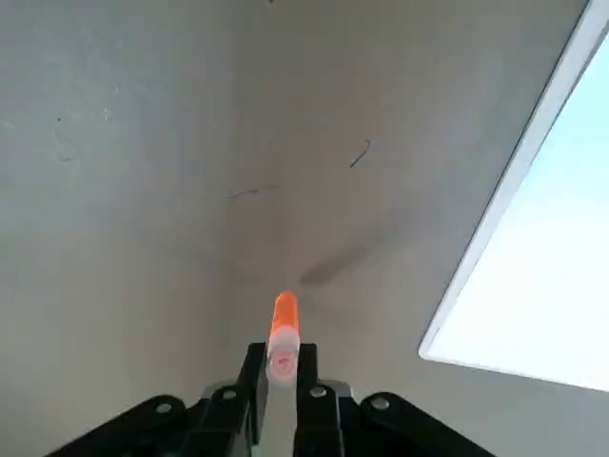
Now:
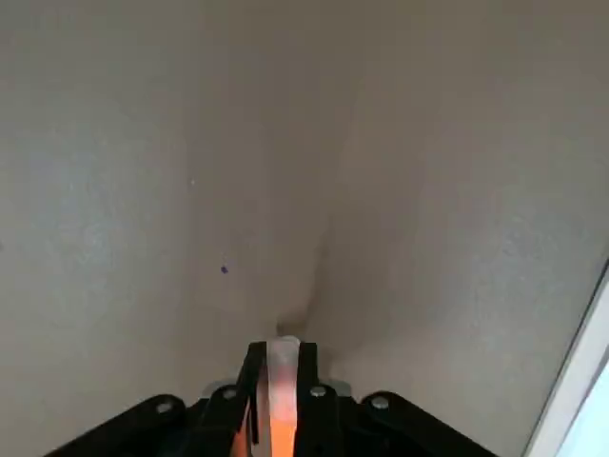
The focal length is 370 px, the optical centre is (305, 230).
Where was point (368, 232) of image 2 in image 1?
out of view
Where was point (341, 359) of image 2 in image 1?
[366, 84]
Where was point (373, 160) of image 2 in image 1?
out of view
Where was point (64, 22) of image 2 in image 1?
out of view
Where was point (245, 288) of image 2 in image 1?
[291, 18]
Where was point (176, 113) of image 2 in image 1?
out of view
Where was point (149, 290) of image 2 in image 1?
[213, 24]
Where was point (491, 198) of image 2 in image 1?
out of view
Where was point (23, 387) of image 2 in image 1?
[116, 124]
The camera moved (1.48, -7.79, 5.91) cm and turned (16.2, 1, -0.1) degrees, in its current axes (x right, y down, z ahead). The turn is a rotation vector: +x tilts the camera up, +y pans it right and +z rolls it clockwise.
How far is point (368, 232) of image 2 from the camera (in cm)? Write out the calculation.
Same point in image 1: out of view, so can't triangulate
Depth ≈ 14.5 cm
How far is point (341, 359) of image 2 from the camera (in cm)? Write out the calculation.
Same point in image 1: (366, 84)
Lens distortion: small
With the camera's turn undone = (366, 84) rotated by (-16.2, -1, 0.1) degrees = (356, 196)
Shift in y = 196 − 359 = -163 px
Pixels from centre = 196 − 230 = -34 px
Depth = (focal length × move down − pixels from centre × move ahead) / shift = (370 × (-7.79) − (-34) × 5.91) / (-163) = (-2882.3 − (-200.94)) / (-163) = -2681.36 / (-163) = 16.5 cm
